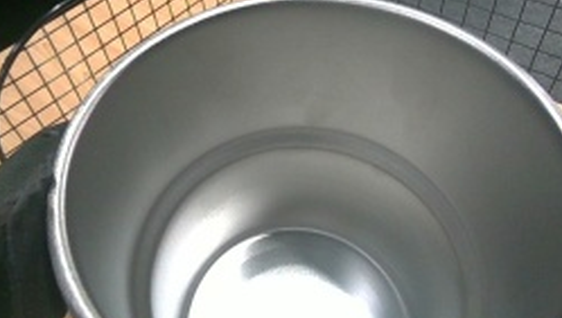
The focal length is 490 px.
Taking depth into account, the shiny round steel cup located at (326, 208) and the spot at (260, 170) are 0.019 metres apart.
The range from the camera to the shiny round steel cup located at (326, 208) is 0.117 metres.
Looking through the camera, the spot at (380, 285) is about 0.111 metres away.
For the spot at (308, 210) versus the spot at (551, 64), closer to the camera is the spot at (308, 210).
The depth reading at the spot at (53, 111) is 0.416 metres.
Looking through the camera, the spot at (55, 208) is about 0.068 metres away.
